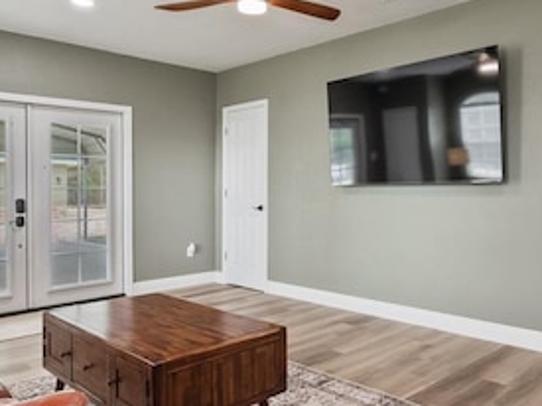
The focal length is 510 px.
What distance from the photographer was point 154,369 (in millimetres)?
2038

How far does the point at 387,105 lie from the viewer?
413cm

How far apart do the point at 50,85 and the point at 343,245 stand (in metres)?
3.13

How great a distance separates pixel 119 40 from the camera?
5.04 meters

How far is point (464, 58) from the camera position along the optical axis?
3.52m

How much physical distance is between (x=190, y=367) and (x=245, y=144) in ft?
13.0

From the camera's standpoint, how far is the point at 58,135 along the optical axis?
5187 millimetres

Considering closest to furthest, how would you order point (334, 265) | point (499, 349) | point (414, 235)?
point (499, 349) → point (414, 235) → point (334, 265)

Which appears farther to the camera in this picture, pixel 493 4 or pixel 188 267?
pixel 188 267

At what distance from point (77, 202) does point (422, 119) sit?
344 centimetres

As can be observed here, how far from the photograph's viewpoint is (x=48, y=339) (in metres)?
2.91

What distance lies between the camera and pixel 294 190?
5.25m

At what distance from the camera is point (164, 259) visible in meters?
5.88

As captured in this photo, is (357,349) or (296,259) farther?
(296,259)

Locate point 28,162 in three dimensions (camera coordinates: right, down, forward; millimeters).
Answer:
(-2149, -377, 4998)

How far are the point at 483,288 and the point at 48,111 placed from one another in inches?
166

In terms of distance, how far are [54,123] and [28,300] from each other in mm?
1660

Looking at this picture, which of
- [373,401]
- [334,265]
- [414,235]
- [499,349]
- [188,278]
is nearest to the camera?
[373,401]

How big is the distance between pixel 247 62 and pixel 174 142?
1226mm

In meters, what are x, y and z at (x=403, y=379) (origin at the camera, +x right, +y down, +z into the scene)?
(0.80, 1.04, 2.95)

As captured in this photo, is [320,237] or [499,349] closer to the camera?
[499,349]

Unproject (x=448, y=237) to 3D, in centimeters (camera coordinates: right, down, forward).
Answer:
(142, 27, 384)

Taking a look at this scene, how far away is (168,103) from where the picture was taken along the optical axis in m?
5.86
